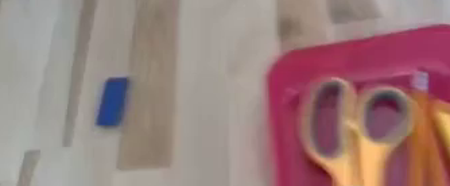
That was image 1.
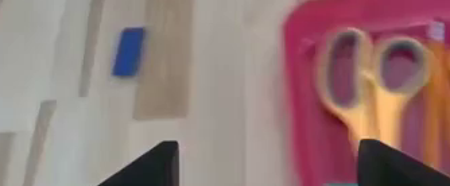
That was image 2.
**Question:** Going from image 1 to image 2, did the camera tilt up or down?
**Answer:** down

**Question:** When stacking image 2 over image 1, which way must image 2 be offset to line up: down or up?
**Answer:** down

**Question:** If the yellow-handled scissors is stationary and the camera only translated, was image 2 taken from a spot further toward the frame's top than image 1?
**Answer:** no

